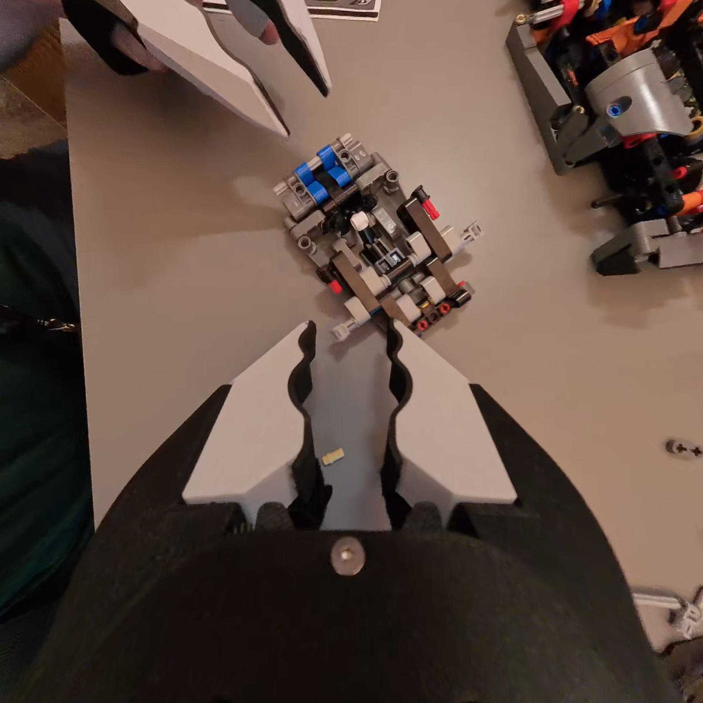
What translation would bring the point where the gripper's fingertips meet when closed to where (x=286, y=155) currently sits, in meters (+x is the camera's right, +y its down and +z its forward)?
(-0.044, -0.117, 0.046)

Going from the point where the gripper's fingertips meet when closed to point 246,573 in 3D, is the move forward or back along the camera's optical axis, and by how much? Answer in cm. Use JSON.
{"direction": "back", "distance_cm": 10.5}

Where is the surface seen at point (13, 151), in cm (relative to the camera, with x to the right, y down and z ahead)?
(-121.7, -72.0, 106.2)

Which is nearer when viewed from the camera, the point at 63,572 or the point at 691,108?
the point at 691,108

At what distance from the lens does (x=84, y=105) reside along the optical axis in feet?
0.699

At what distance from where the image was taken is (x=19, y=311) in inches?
7.12

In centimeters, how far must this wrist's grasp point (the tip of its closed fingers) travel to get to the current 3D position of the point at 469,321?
7.5

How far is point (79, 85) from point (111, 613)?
331 mm

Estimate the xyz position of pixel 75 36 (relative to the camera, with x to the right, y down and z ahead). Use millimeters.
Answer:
(-207, -236, 221)

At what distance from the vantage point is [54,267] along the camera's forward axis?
24.6 cm

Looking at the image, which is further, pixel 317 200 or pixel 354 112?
pixel 354 112

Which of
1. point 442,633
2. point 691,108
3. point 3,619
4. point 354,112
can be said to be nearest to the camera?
point 442,633

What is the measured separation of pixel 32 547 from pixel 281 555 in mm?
274

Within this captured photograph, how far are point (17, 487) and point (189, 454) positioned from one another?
20.5cm

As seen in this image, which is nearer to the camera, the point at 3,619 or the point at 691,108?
the point at 691,108

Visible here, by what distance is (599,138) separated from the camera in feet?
0.497

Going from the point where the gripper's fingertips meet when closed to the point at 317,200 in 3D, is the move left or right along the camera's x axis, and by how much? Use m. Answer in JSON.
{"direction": "left", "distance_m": 0.020}

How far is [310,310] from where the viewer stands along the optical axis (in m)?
0.186

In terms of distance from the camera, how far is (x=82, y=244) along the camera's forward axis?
0.662 ft

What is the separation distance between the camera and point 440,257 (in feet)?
0.537

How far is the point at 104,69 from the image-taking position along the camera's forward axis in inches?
8.50

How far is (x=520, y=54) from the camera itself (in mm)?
185

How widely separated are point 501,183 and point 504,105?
53mm

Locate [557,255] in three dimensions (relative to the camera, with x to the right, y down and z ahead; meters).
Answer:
(0.124, -0.058, 0.177)

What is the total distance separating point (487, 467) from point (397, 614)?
0.037 m

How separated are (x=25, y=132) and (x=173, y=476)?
173.4 cm

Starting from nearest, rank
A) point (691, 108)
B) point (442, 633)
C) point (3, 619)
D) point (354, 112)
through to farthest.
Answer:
1. point (442, 633)
2. point (691, 108)
3. point (354, 112)
4. point (3, 619)
